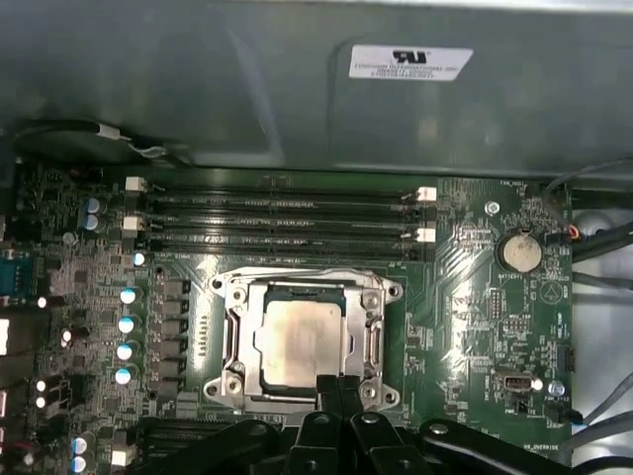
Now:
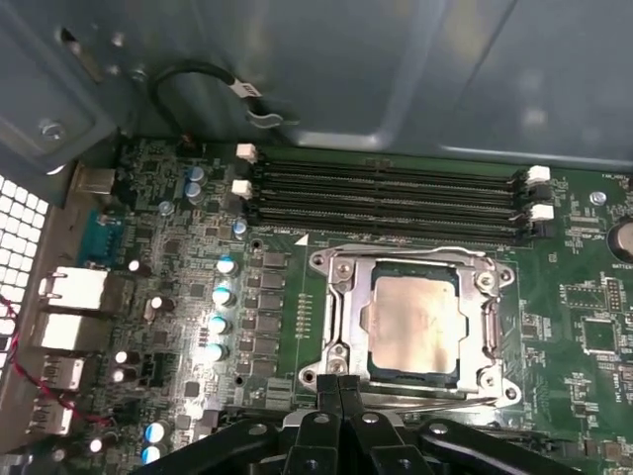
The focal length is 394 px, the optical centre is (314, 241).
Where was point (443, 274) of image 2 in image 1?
[333, 294]
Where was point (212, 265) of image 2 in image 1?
[119, 292]
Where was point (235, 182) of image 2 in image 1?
[126, 218]
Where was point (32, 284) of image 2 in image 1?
out of view
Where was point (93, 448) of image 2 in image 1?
[26, 461]
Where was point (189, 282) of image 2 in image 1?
[100, 309]
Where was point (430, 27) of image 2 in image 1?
[263, 98]
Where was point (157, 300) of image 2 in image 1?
[67, 334]
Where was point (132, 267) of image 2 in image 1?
[41, 304]
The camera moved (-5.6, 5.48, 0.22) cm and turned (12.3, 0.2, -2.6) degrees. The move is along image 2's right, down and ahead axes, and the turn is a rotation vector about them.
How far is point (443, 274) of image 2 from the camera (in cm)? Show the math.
Match in image 1: (333, 294)
Lens distortion: small
Corrected for the turn = (333, 294) rotated by (-12.3, -0.2, 2.6) degrees = (328, 385)
Parallax in x = 328 − 443 = -115 px
Pixels from centre = 328 − 314 = 14 px
Depth = (focal length × move right − pixels from centre × move ahead) / parallax = (394 × (-5.6) − 14 × 0.22) / (-115) = (-2206.4 − 3.08) / (-115) = -2209.48 / (-115) = 19.2 cm
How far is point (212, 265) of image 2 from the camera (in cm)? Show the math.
Match in image 1: (119, 292)
Lens distortion: small
Corrected for the turn = (119, 292) rotated by (-12.3, -0.2, 2.6) degrees = (103, 372)
Parallax in x = 103 − 212 = -109 px
Pixels from centre = 103 − 314 = -211 px
Depth = (focal length × move right − pixels from centre × move ahead) / parallax = (394 × (-5.6) − (-211) × 0.22) / (-109) = (-2206.4 − (-46.42)) / (-109) = -2159.98 / (-109) = 19.8 cm
